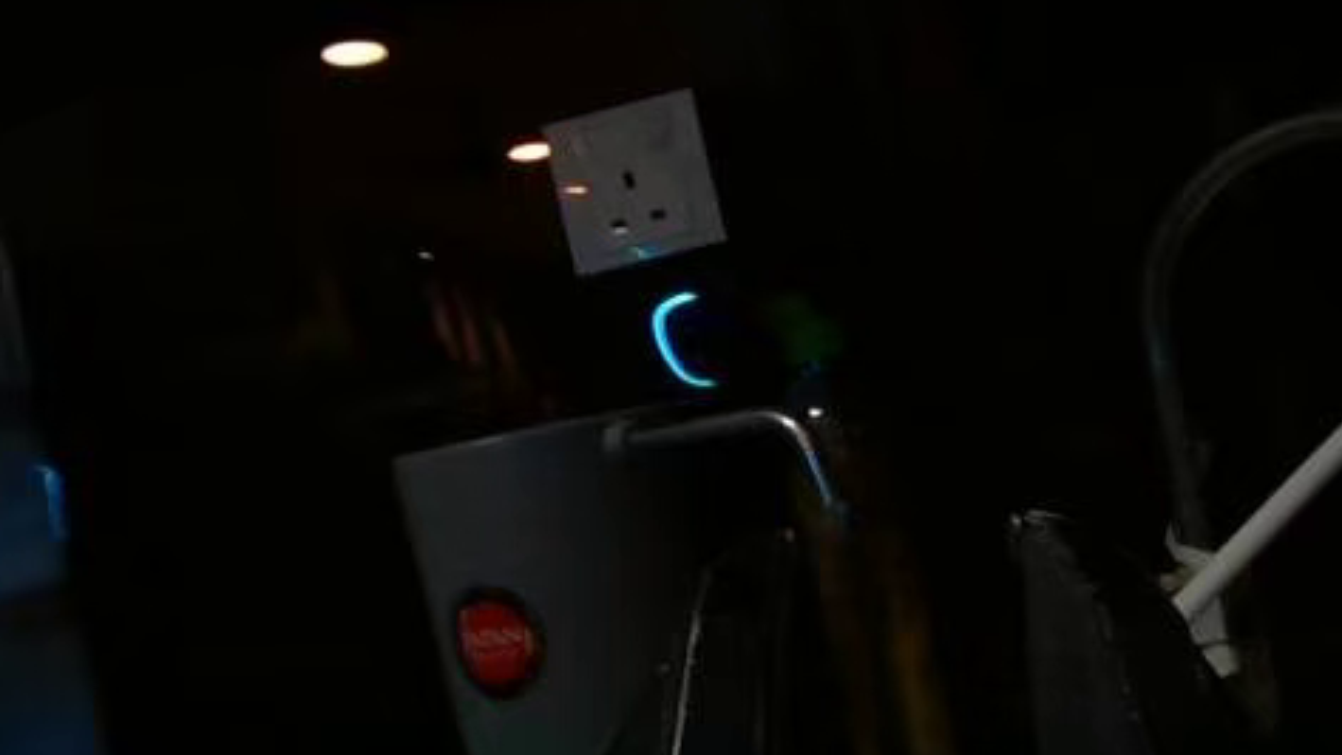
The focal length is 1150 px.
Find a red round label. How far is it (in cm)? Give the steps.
Pixel: (495, 634)
Endpoints: (497, 597), (497, 693)
Span in pixels = 693 - 597 = 96 px
True span: about 4.1 cm
Distance = focal length * true span / span in pixels = 1150 * 4.1 / 96 = 49.1 cm
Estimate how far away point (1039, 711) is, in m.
0.093
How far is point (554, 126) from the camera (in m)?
0.608
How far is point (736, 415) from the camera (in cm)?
43.4
